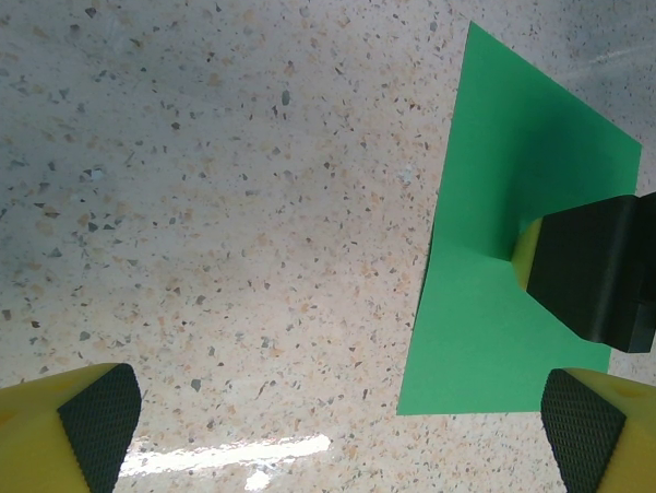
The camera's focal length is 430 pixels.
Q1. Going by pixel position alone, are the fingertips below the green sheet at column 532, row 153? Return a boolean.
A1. true

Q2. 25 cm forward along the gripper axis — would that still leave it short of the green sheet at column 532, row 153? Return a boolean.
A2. false

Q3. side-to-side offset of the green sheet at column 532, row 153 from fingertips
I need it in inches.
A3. 4.2 in to the right

